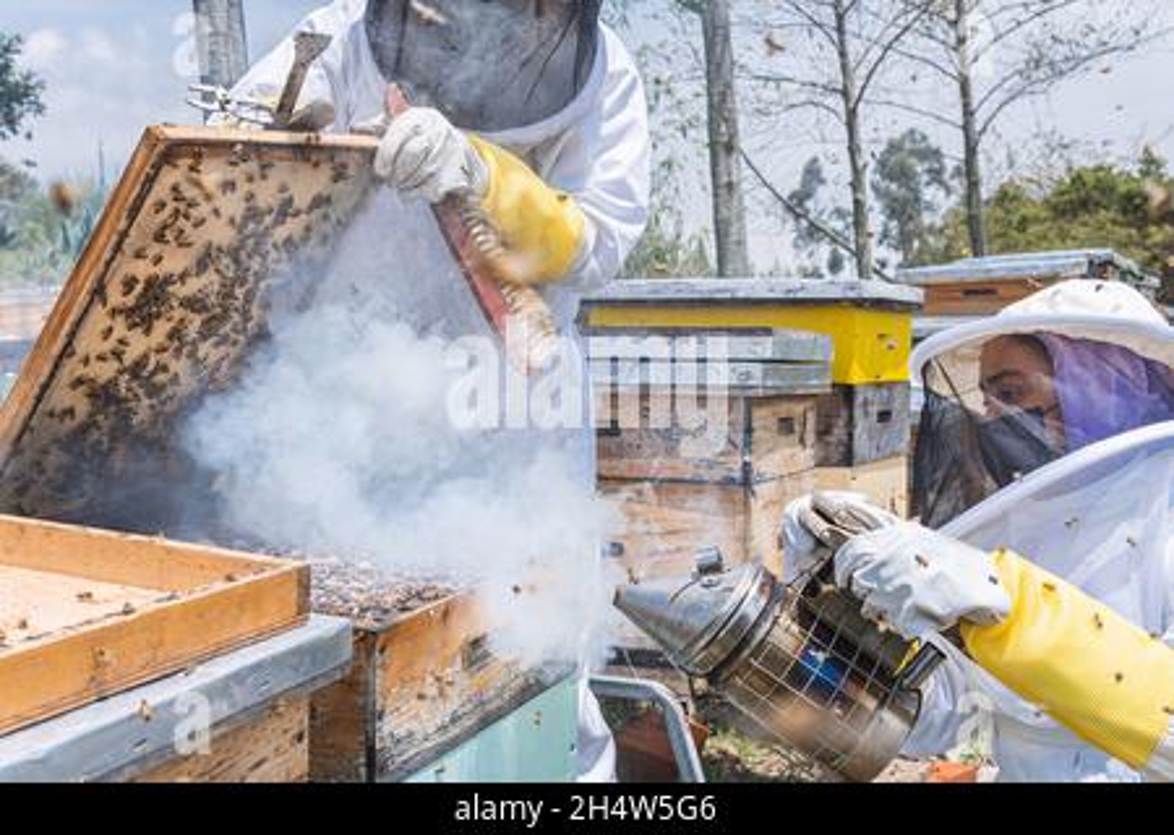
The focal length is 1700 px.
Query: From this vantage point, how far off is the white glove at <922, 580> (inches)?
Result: It's about 63.4 in away.
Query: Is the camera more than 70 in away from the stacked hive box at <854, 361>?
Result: yes
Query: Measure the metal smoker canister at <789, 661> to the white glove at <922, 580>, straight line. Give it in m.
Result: roughly 0.154 m
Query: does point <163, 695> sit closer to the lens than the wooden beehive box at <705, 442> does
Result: yes
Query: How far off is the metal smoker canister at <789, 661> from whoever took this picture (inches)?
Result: The metal smoker canister at <789, 661> sits about 65.2 in away.
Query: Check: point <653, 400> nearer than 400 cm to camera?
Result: yes
